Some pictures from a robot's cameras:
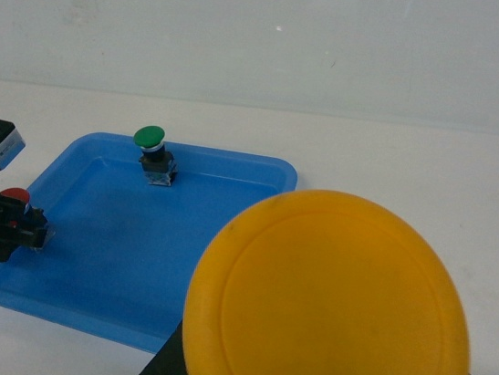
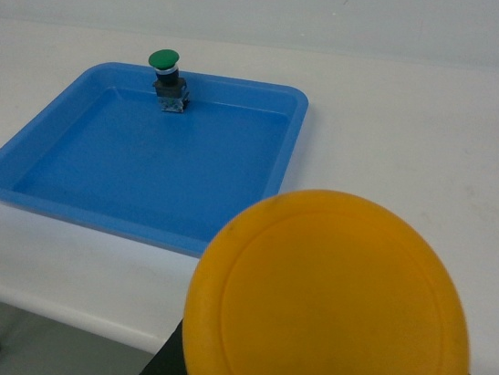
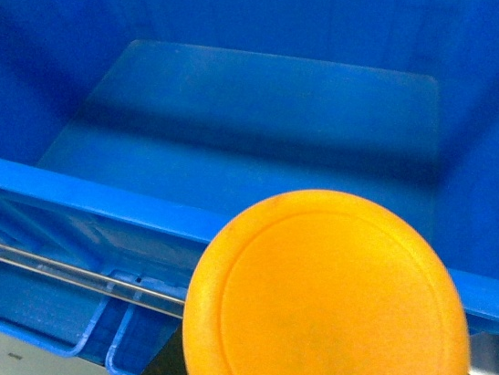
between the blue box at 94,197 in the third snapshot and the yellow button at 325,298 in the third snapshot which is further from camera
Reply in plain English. Out of the blue box at 94,197 in the third snapshot and the yellow button at 325,298 in the third snapshot, the one further from the camera is the blue box.
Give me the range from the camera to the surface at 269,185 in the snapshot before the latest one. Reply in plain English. The surface at 269,185 in the snapshot before the latest one is at a depth of 14.3 inches.
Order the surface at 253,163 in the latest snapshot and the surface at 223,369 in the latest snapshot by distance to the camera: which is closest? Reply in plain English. Between the surface at 253,163 in the latest snapshot and the surface at 223,369 in the latest snapshot, the one more in the foreground is the surface at 223,369 in the latest snapshot.
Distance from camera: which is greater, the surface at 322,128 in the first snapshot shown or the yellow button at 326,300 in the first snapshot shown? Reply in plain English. Checking the surface at 322,128 in the first snapshot shown against the yellow button at 326,300 in the first snapshot shown, the farther from the camera turns out to be the surface at 322,128 in the first snapshot shown.
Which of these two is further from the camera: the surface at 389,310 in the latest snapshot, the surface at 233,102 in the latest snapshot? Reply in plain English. Comparing the surface at 389,310 in the latest snapshot with the surface at 233,102 in the latest snapshot, the object at greater depth is the surface at 233,102 in the latest snapshot.
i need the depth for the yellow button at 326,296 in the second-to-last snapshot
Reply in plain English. The distance from the camera to the yellow button at 326,296 in the second-to-last snapshot is 2.7 inches.
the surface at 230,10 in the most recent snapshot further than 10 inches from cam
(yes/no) Yes.
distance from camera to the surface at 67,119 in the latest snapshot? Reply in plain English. Relative to the camera, the surface at 67,119 in the latest snapshot sits at a depth of 16.8 inches.
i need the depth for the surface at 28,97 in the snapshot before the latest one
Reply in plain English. Judging by eye, the surface at 28,97 in the snapshot before the latest one is 21.6 inches from the camera.
